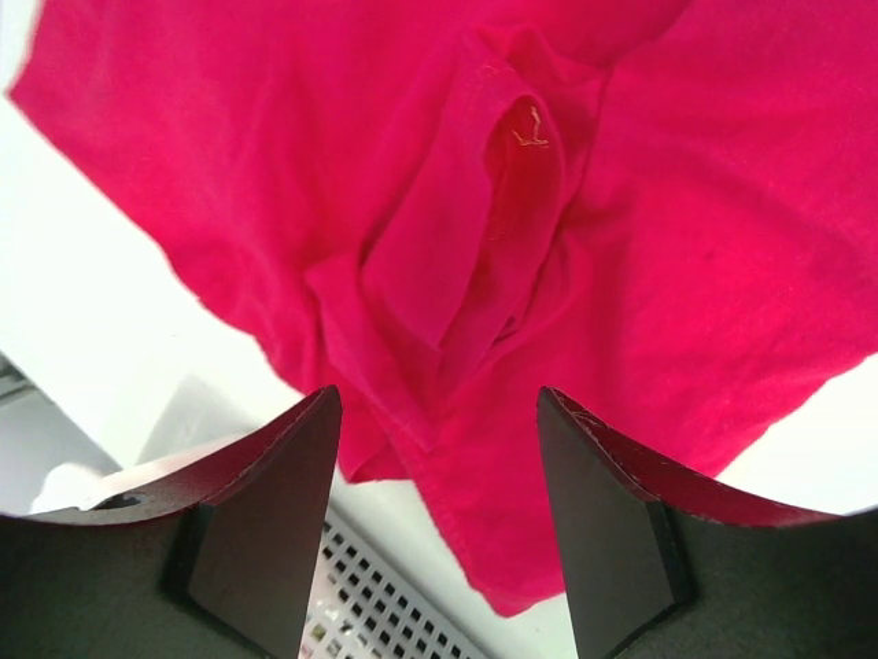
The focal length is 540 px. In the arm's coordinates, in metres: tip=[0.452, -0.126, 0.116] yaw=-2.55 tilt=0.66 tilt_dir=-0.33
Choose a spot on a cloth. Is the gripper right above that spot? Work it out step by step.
Cloth: pixel (456, 206)
Where the gripper would land: (529, 309)
Gap right in the picture ≈ -0.031 m
Gap up in the picture ≈ 0.040 m
Picture right, in the arm's axes = (cos(yaw), sin(yaw)) = (cos(-2.55), sin(-2.55)) = (-0.830, -0.558)
Picture up, in the arm's axes = (-sin(yaw), cos(yaw)) = (0.558, -0.830)
Move = gap right × picture right + gap up × picture up = -0.031 × (-0.830, -0.558) + 0.040 × (0.558, -0.830) = (0.048, -0.016) m
New position = tip + move = (0.452, -0.126) + (0.048, -0.016) = (0.500, -0.142) m
Length of the move = √(0.048² + (-0.016)²) = 0.051 m
Lined up (within 0.02 m)? 0.051 ≥ 0.02, so no
